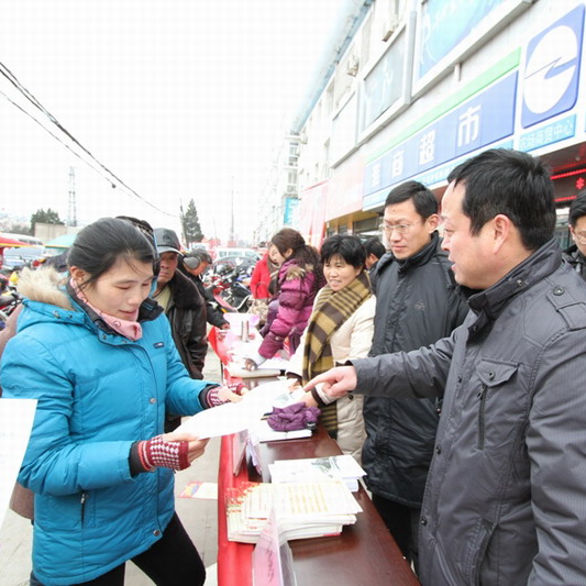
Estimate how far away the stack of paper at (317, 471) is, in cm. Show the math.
Endpoints: (270, 463), (365, 475)
Actual size: about 35.8 cm
Size in pixels = sqrt((365 - 270)^2 + (475 - 463)^2) = 96 px
Focal length: about 440 px
Depth = focal length * actual size / size in pixels = 440 * 35.8 / 96 = 164.1 cm
